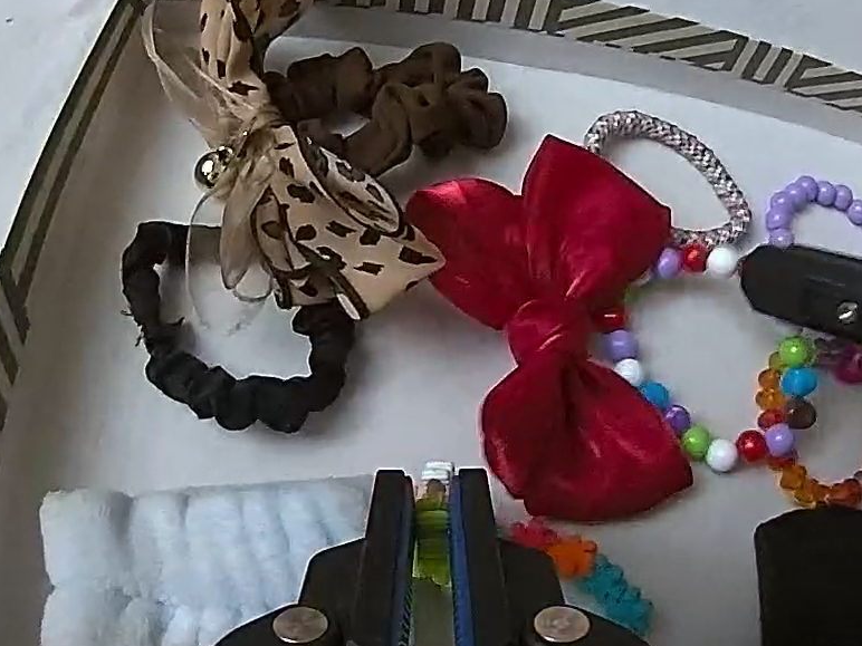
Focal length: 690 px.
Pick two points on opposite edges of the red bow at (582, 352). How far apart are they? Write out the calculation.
True size ~ 10.0 cm
Edge pixels: (525, 175), (635, 513)
Apparent size = sqrt((635 - 525)**2 + (513 - 175)**2) = 355 px
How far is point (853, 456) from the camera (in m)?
0.194
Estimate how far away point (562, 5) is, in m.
0.218
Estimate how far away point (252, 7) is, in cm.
18.0
